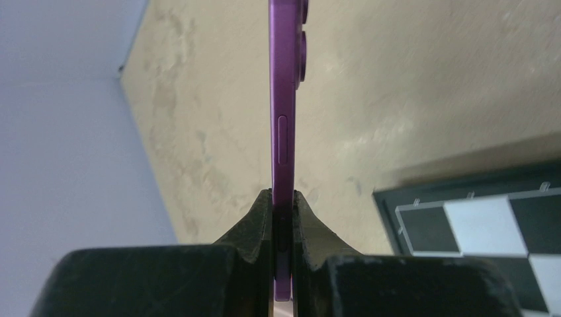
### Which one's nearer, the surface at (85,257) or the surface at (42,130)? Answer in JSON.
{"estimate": "surface at (85,257)"}

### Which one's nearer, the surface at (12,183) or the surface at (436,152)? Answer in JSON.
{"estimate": "surface at (436,152)"}

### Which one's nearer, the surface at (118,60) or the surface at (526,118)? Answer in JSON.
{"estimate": "surface at (526,118)"}

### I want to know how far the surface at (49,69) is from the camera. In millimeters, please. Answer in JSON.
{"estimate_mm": 658}

